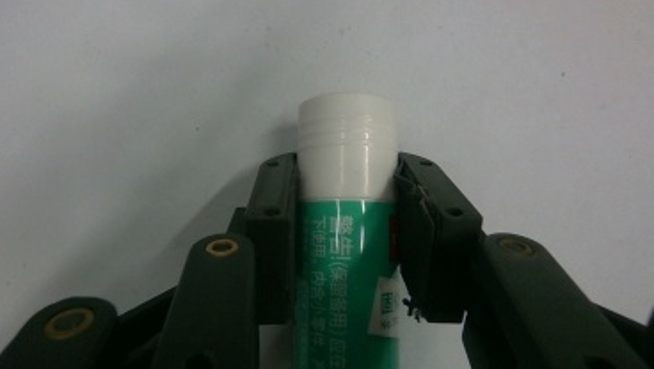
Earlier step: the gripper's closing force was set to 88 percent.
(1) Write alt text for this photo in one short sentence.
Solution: Two dark gripper jaws hold a green and white tube over a pale surface.
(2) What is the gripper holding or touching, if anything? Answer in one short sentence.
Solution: The gripper's jaws are closed around a green tube with a white top.
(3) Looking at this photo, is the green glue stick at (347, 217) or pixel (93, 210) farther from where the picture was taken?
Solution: Pixel (93, 210).
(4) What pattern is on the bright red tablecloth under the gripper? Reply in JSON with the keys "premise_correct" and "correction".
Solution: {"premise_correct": false, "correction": "The surface is not bright red; it is plain and pale, whitish grey."}
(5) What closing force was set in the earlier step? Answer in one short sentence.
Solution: The closing force was set to 88 percent.
